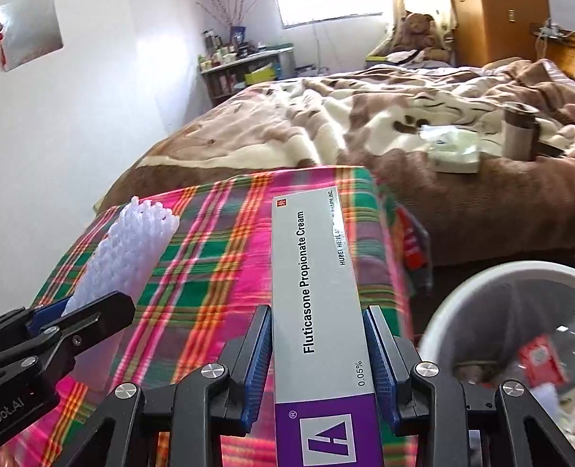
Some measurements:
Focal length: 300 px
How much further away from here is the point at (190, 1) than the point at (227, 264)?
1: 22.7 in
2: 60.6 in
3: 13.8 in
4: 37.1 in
2

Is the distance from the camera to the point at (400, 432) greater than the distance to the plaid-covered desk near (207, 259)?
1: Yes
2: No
2

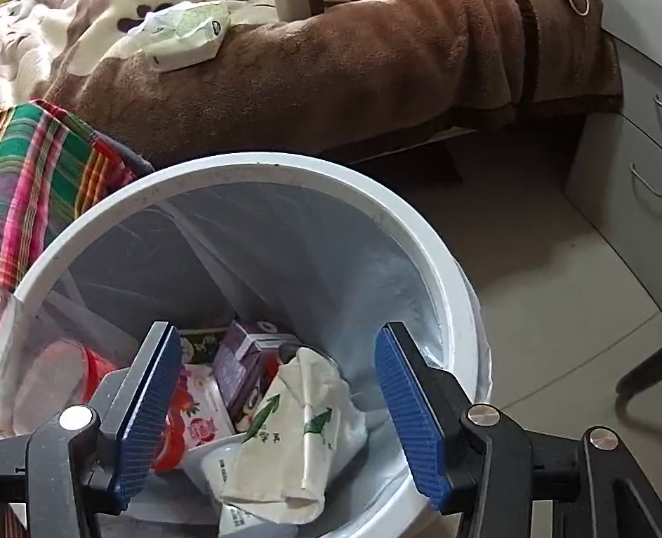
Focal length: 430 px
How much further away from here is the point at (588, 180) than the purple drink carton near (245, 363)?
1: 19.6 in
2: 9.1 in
1

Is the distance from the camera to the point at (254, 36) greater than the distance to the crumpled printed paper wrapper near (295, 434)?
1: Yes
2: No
1

